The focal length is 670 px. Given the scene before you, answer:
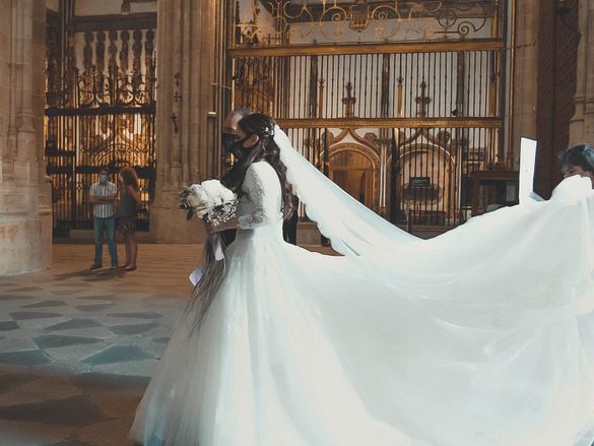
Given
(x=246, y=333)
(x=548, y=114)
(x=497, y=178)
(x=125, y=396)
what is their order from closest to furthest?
(x=246, y=333)
(x=125, y=396)
(x=497, y=178)
(x=548, y=114)

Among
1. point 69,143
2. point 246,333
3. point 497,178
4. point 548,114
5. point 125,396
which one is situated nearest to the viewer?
point 246,333

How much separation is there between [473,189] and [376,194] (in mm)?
11818

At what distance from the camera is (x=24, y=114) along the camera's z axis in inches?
360

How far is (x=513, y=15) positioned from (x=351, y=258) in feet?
38.9

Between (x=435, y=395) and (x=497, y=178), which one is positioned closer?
(x=435, y=395)

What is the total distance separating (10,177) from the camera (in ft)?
28.8

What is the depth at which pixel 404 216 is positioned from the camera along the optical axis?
1815cm

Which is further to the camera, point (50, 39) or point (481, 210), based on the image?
point (50, 39)

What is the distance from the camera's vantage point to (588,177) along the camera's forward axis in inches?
128

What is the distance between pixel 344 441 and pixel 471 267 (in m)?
0.97

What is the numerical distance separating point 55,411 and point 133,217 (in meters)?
6.33

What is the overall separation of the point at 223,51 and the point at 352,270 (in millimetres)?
13344

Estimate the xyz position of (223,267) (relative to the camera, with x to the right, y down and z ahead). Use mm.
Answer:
(-316, 193, 2879)

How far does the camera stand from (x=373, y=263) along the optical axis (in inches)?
118

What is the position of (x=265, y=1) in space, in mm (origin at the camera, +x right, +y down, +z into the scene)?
(-1044, -7344, 22145)

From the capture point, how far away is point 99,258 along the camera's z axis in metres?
9.59

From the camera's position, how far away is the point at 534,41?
12.6 m

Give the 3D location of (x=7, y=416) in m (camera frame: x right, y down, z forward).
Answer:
(-1.45, 0.97, 3.34)

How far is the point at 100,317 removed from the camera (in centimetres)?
589

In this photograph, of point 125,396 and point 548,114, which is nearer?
point 125,396

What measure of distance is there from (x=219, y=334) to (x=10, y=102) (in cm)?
752

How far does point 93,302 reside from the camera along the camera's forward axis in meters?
6.72
